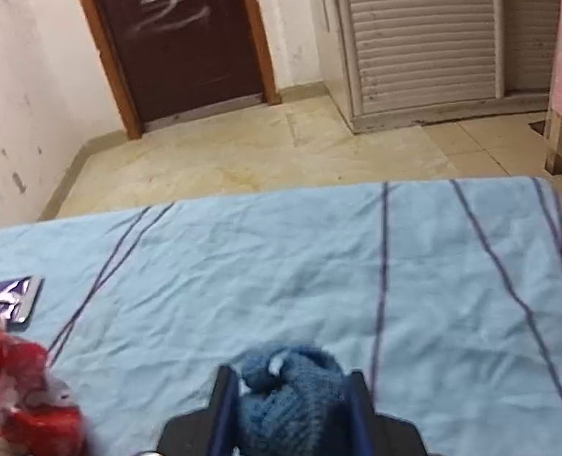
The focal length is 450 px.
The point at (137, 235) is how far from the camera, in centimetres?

approx. 28.3 centimeters

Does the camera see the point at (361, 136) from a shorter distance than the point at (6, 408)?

no

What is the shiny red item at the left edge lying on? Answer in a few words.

The light blue sheet

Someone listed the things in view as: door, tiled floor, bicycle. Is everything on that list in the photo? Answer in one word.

No

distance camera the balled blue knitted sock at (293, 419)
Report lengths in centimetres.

approx. 9.7 centimeters

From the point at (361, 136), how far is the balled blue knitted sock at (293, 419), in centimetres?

approx. 199.7 centimeters

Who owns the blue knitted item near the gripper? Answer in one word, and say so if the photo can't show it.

Unknown

